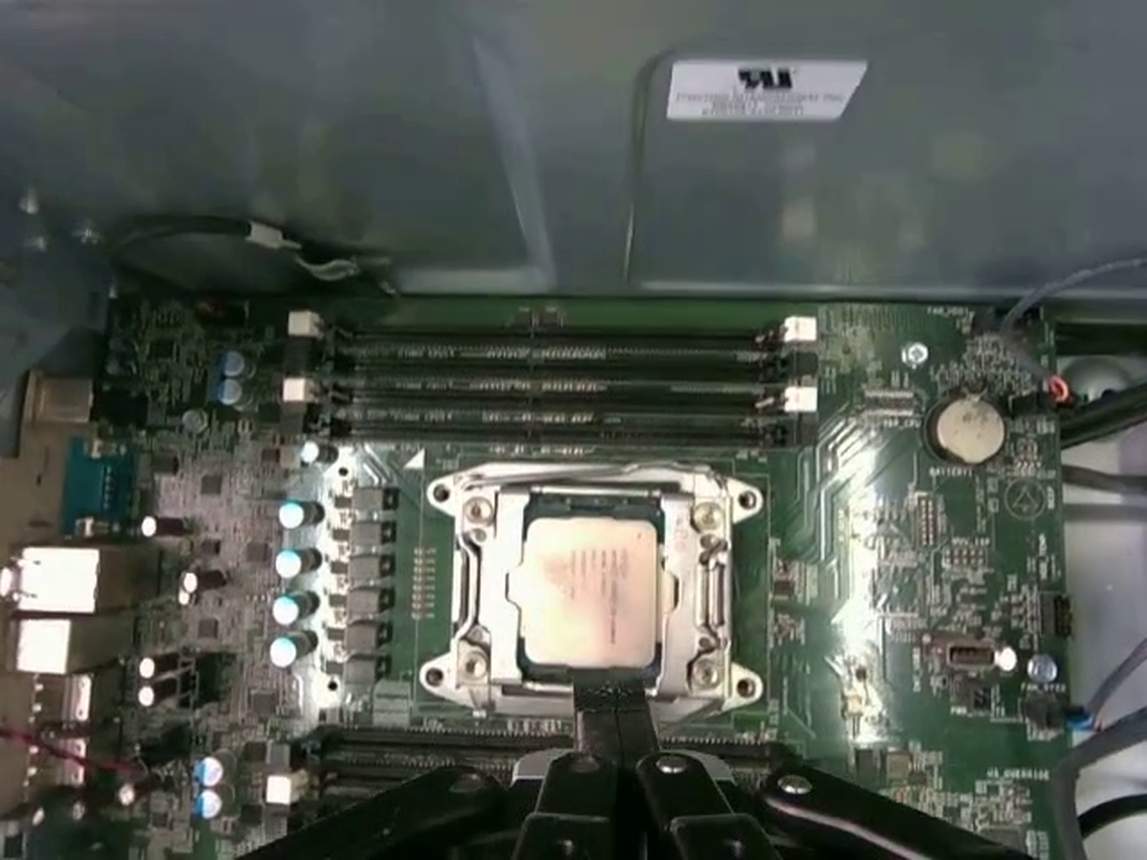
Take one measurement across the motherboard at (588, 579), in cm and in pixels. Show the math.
Real span ≈ 28.0 cm
Opposite edges: (155, 577), (1064, 582)
Span in the image = √((1064 - 155)² + (582 - 577)²) = 909 px
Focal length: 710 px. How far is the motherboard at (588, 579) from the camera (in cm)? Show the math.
Distance from the camera = focal length × real span / span in the image = 710 × 28.0 / 909 = 21.9 cm
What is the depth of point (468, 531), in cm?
21.6
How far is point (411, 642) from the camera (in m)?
0.218
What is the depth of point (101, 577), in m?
0.197
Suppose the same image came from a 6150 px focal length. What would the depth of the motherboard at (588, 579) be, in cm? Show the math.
Distance from the camera = focal length × real span / span in the image = 6150 × 28.0 / 909 = 189.4 cm
